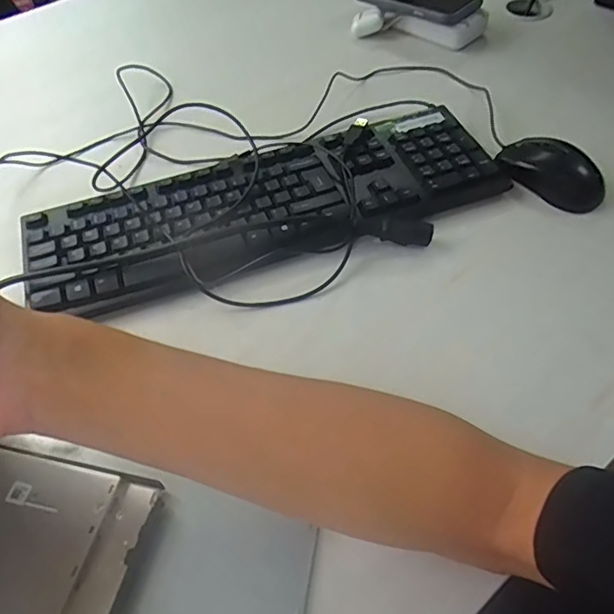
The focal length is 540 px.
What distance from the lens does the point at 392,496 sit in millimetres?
259

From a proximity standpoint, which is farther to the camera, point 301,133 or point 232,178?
point 301,133

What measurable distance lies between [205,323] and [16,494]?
0.605ft

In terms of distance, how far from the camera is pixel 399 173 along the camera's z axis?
0.514 m

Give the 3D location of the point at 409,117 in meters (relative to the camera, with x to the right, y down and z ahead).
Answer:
(0.109, -0.201, 0.569)

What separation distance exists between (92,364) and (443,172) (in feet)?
1.256

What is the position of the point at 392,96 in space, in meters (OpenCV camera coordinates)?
(0.100, -0.247, 0.631)

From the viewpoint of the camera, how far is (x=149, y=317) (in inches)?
17.95

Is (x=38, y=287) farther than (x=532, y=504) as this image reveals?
Yes

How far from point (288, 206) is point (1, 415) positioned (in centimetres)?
31.9

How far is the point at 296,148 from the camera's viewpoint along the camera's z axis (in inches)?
21.26

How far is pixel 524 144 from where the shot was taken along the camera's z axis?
0.538 m

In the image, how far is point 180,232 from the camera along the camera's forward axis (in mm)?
476

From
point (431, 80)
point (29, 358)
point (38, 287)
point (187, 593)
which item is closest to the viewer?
point (29, 358)

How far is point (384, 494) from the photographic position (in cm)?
25.9

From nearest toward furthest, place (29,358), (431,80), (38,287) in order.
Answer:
(29,358)
(38,287)
(431,80)

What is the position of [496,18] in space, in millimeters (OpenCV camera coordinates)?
(281, -428, 796)

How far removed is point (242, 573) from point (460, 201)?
367 mm

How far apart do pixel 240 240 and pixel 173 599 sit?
0.279m

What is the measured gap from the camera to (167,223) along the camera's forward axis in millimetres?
484

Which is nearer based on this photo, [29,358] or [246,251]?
[29,358]

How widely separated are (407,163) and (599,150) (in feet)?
0.552

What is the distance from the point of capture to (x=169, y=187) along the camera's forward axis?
514mm
